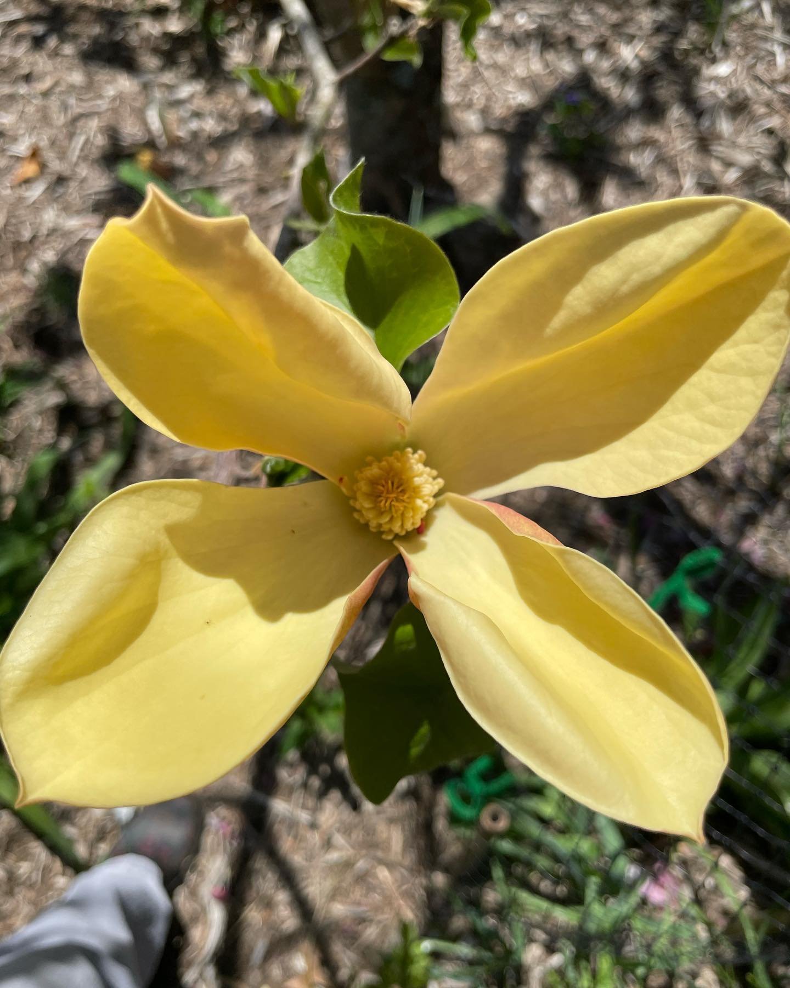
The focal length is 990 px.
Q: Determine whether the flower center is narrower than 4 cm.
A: yes
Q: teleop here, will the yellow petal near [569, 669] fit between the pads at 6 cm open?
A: yes
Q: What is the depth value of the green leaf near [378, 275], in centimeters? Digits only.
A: 19.5
